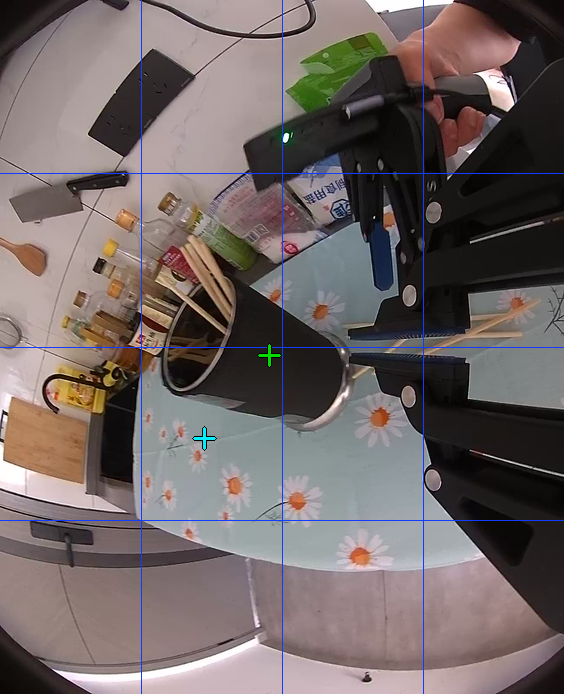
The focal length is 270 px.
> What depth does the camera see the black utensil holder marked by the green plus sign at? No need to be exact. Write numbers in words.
One hundred ninety-seven millimetres
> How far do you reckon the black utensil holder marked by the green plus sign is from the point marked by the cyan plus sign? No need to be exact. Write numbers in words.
Two hundred eighty-one millimetres
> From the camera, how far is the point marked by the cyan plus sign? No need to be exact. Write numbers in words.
Four hundred four millimetres
